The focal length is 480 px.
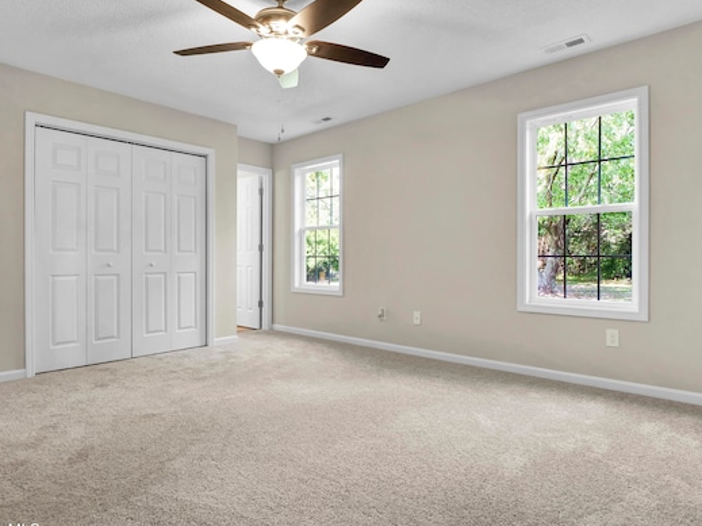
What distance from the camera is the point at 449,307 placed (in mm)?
4526

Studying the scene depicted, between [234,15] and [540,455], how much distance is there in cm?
268

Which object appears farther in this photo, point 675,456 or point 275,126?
point 275,126

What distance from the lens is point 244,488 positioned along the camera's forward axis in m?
1.99

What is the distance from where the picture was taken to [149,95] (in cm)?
452

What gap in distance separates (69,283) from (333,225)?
9.22ft

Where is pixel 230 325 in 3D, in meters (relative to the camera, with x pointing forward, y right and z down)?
(5.48, -1.38, 0.71)

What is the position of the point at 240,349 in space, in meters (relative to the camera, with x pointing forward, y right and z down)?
(5.02, -1.16, 0.91)

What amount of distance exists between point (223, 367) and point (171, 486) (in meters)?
2.26

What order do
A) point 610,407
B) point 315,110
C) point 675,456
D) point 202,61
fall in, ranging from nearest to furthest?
point 675,456, point 610,407, point 202,61, point 315,110

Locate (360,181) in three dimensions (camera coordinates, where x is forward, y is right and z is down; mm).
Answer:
(5349, 105, -902)

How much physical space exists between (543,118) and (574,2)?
3.65 feet

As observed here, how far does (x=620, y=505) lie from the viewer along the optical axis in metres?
1.88

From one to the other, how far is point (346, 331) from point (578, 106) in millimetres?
3233

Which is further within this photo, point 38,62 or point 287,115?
point 287,115

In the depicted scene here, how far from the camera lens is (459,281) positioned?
4.45 metres

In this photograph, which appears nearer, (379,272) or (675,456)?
(675,456)

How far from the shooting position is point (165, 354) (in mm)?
4759

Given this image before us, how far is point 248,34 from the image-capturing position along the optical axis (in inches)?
131

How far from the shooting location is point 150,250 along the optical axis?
476 cm

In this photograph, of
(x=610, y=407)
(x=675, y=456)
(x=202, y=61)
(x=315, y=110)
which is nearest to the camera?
(x=675, y=456)

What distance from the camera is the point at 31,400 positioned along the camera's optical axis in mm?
3242

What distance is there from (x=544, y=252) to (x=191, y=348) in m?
3.63
